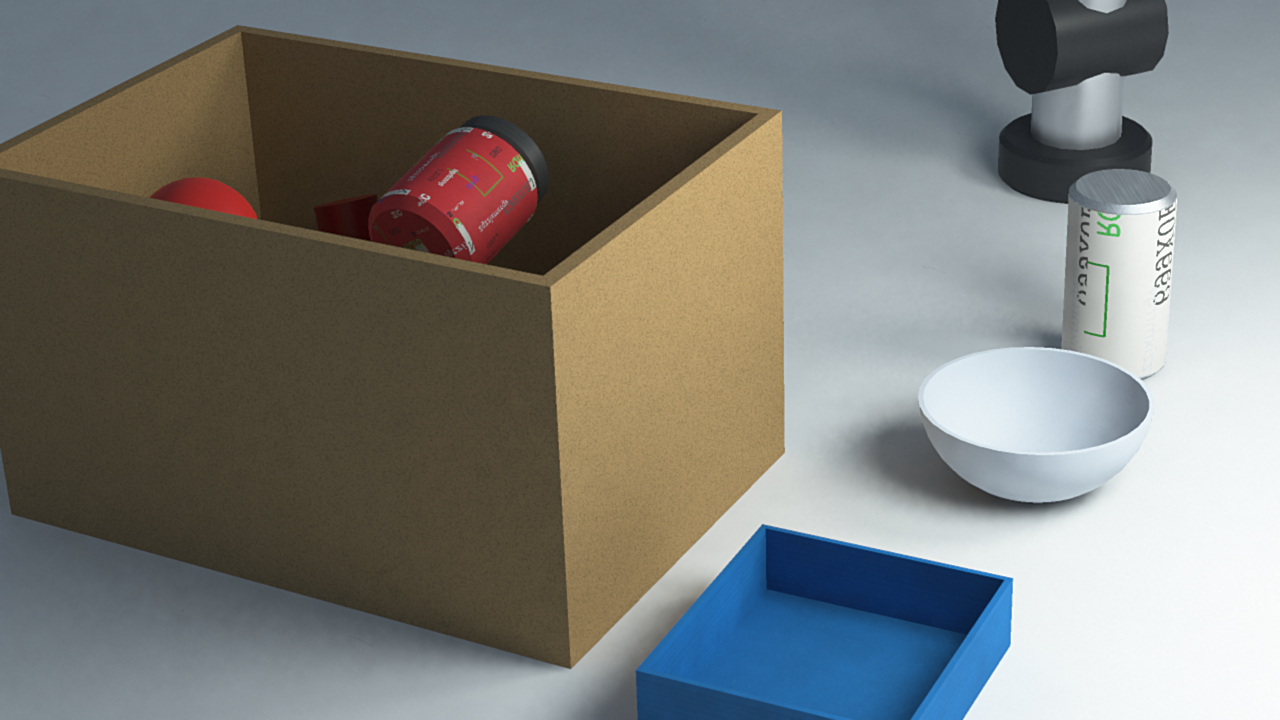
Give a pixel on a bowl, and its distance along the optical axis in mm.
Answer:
(1035, 419), 1505 mm

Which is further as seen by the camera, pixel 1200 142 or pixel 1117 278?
pixel 1200 142

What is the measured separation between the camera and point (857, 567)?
1.329 meters

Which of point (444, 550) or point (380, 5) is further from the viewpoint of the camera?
point (380, 5)

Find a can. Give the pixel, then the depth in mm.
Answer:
(1119,268), 1534 mm

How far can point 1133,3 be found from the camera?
179.2cm

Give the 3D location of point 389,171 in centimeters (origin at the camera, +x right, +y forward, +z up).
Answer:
(-15.6, 155.2, 11.7)

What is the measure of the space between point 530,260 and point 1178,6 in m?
0.920

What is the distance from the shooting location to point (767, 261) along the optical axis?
1.430m

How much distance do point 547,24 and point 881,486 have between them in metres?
0.885

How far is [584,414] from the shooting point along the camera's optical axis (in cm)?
126.2

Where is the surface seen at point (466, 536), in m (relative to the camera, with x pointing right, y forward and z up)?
(-0.090, 1.300, -0.092)

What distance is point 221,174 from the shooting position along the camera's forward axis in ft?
5.161

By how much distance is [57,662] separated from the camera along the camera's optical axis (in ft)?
4.348

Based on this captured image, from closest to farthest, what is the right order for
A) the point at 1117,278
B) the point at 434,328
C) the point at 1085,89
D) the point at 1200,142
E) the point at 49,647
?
the point at 434,328, the point at 49,647, the point at 1117,278, the point at 1085,89, the point at 1200,142

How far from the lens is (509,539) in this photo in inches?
50.65

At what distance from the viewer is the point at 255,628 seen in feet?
4.426

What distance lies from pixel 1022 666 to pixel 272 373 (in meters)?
0.421

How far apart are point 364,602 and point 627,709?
17.5 cm
